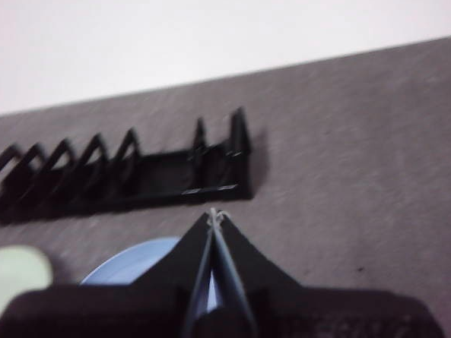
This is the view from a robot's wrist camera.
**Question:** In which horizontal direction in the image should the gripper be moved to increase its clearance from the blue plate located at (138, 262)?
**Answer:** Right

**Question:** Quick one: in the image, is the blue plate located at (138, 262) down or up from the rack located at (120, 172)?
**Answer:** Down

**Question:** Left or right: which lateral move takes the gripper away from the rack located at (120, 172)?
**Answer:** Right

